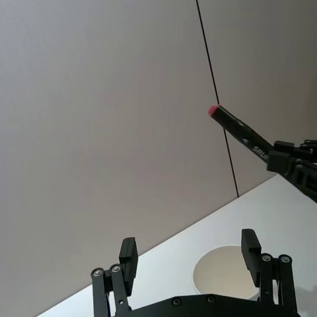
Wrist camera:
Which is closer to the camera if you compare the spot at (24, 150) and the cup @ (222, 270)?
I'd say the cup @ (222, 270).

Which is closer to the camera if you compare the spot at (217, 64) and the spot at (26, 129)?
I'd say the spot at (26, 129).

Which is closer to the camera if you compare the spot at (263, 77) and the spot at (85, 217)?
I'd say the spot at (85, 217).

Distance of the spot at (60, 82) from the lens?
It's 0.428 m away.

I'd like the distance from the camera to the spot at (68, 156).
Roughly 0.457 m from the viewpoint.

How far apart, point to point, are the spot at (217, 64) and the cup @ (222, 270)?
approx 0.409 m

